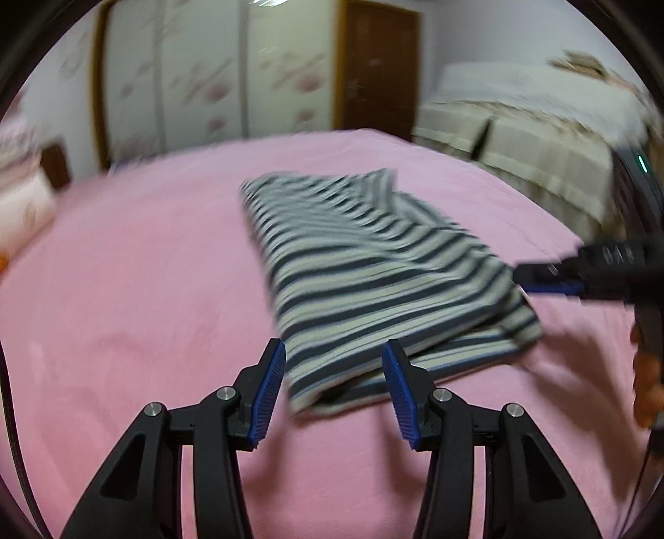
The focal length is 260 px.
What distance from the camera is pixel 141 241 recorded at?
0.34m

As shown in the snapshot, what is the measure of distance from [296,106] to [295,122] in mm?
140

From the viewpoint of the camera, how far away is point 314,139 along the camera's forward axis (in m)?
1.05

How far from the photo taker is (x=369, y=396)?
145mm

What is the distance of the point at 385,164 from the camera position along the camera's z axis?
25.22 inches

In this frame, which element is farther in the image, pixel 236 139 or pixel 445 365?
pixel 236 139

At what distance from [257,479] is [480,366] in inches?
6.86

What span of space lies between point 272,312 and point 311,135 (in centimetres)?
123.1

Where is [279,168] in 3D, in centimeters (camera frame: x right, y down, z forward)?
(-14.1, -29.8, 62.7)

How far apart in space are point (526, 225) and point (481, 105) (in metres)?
1.23

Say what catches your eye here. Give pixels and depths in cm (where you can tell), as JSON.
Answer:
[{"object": "small striped garment", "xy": [374, 274]}, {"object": "pink bed", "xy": [145, 270], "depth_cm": 26.3}]

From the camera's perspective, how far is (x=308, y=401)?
5.40 inches

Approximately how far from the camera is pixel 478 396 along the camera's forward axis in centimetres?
15.0

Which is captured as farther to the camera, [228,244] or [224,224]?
[224,224]

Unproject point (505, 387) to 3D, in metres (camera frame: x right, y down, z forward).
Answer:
(0.136, 0.084, 0.153)

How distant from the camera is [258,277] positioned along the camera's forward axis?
9.78 inches

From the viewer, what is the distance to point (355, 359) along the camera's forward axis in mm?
146

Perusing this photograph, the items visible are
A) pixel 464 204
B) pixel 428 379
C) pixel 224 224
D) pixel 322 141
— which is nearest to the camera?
pixel 428 379
